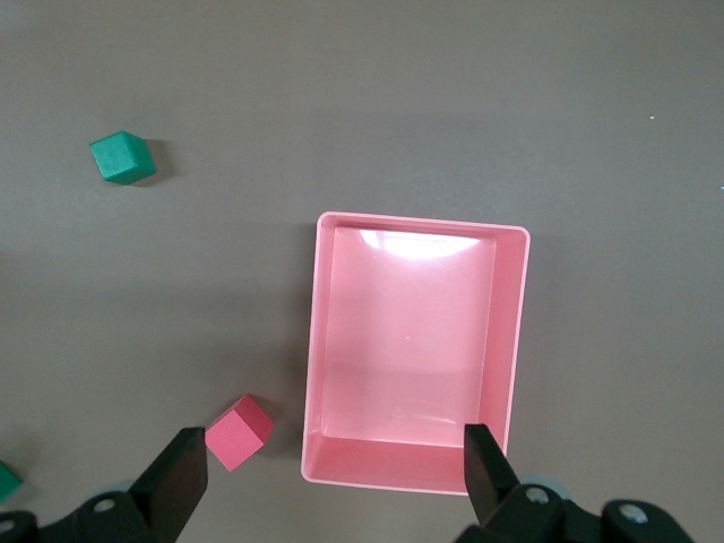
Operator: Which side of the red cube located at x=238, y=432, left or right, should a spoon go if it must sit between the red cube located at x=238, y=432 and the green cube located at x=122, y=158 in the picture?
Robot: Left
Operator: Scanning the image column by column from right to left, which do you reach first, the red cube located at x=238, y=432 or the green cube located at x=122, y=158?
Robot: The red cube
